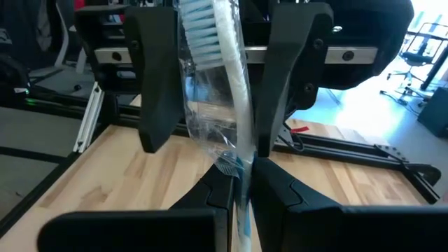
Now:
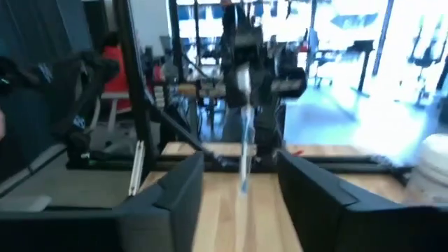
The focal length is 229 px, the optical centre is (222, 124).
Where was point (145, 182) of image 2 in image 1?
[100, 137]
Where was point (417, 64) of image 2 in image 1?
[408, 62]
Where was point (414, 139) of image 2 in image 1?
[391, 134]
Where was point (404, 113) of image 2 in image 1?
[385, 106]
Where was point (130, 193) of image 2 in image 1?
[76, 149]
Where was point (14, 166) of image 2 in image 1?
out of view
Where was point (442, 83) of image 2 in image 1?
[427, 85]
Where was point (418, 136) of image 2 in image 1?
[396, 131]
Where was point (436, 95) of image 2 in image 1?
[418, 95]
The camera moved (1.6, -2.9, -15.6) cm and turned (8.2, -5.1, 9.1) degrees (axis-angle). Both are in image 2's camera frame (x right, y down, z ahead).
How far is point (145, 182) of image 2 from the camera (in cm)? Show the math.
In image 1: (100, 137)
Lens distortion: small
Without the rotation = (100, 137) rotated by (-8.2, 5.1, -9.1) degrees = (128, 186)
Disparity in x = 128 - 145 = -17 px
Pixels from centre = 128 - 222 = -94 px
Depth = (focal length * move right - pixels from centre * move ahead) / disparity = (229 * 1.6 - (-94) * (-15.6)) / (-17) = (366.4 - 1466.4) / (-17) = -1100 / (-17) = 64.7 cm
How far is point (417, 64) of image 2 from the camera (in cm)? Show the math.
In image 1: (408, 62)
Lens distortion: small
Without the rotation = (408, 62) rotated by (-8.2, 5.1, -9.1) degrees = (426, 62)
Disparity in x = 426 - 417 = 9 px, too small to triangulate
Estimated depth: about 376.6 cm
